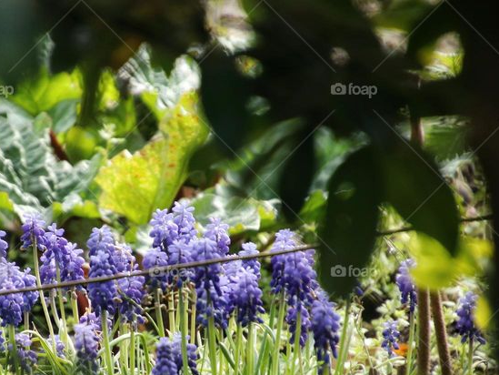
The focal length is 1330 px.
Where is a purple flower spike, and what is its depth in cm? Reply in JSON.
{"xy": [114, 288], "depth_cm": 77.1}
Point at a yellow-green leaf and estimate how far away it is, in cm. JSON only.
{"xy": [154, 165], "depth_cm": 111.5}
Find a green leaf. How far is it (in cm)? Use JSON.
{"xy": [2, 156], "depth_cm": 127.2}
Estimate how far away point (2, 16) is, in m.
0.362
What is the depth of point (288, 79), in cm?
39.2
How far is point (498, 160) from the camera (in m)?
0.398
